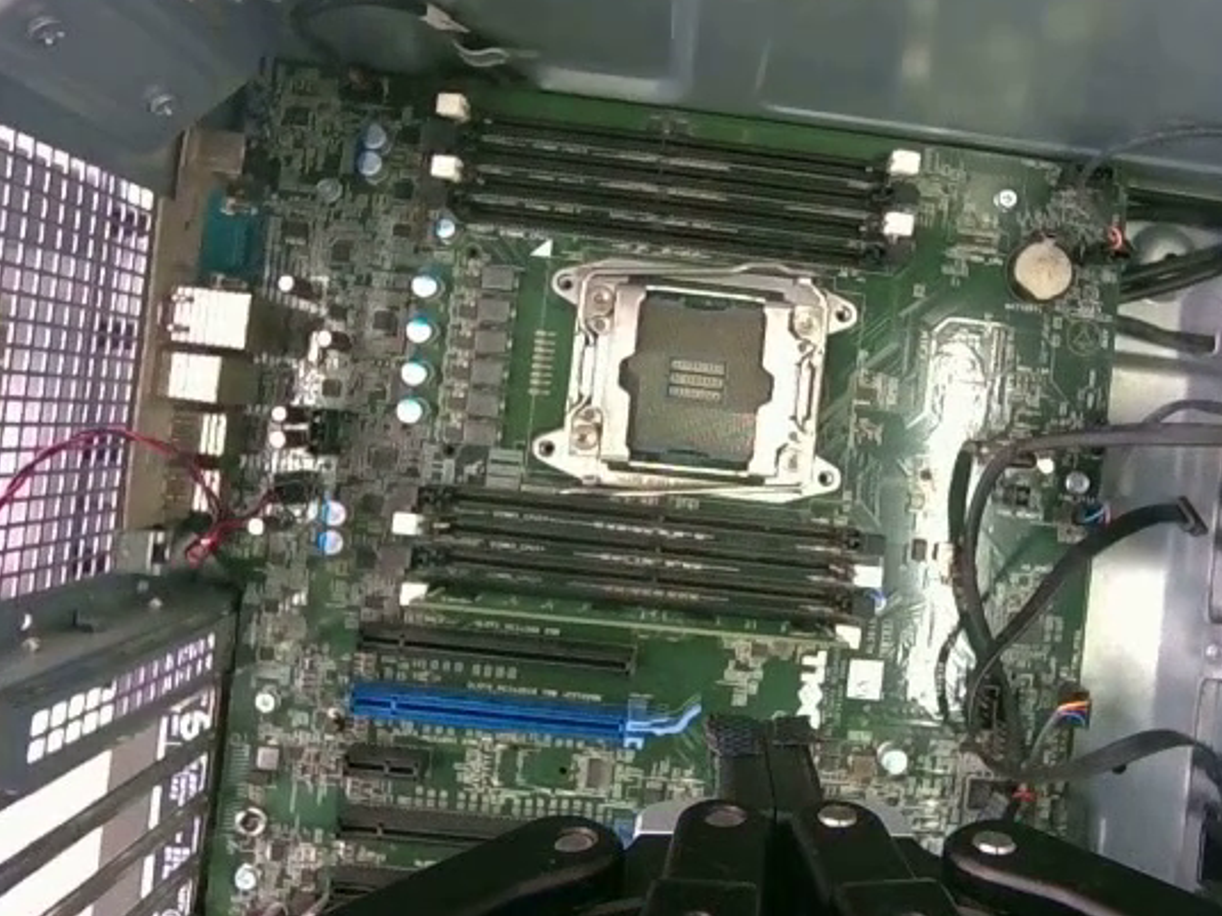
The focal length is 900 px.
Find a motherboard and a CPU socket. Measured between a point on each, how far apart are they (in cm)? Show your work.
Motherboard: pixel (595, 394), depth ≈ 29.8 cm
CPU socket: pixel (697, 359), depth ≈ 30.5 cm
Gap in the image plane ≈ 3.6 cm
Depth gap = 30.5 - 29.8 = 0.7 cm
Straight-line distance = √(gap in the image plane² + depth gap²) = √(3.6² + 0.7²) = 3.7 cm
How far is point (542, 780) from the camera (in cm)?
30.3
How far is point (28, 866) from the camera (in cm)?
20.9
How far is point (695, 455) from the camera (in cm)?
30.5
